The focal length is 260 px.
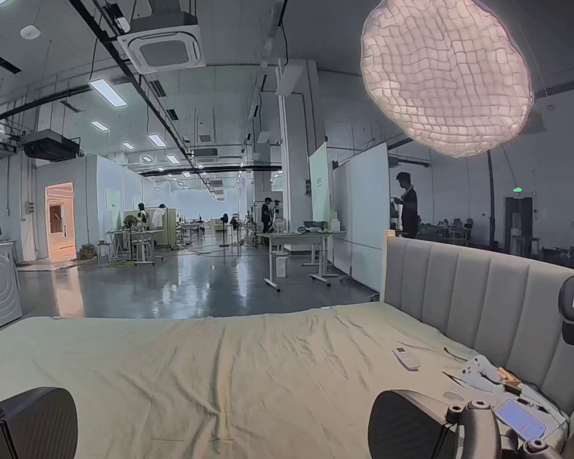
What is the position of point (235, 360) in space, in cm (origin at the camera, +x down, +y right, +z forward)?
(42.7, -15.5, 77.8)

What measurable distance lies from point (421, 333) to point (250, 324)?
0.736m

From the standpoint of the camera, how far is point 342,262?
14.331 feet

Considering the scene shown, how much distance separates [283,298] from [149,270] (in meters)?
3.025

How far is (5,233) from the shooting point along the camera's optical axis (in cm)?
414.8

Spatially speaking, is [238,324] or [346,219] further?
[346,219]

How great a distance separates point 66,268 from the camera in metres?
4.412

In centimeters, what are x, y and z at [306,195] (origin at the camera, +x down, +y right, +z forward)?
(-79.6, 47.5, 628.9)

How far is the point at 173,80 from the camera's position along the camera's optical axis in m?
6.120

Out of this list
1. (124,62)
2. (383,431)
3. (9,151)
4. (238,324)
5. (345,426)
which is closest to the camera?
(383,431)

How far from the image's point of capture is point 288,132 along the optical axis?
6272 mm

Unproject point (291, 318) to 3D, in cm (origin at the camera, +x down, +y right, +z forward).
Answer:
(40.6, 2.9, 117.8)

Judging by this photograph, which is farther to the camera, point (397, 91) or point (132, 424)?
point (397, 91)

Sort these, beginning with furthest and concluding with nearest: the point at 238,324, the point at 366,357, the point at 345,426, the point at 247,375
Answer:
1. the point at 238,324
2. the point at 366,357
3. the point at 247,375
4. the point at 345,426

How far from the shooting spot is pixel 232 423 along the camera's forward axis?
481 millimetres

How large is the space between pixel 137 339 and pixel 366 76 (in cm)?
165.7

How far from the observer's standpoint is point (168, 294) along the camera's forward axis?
315.8 centimetres

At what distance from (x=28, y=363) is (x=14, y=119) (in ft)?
25.427

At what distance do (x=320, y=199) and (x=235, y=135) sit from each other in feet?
14.517

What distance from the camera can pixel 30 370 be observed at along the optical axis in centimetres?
48.1

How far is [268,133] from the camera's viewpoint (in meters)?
7.314

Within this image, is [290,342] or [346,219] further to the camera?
[346,219]

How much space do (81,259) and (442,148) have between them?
7277 mm
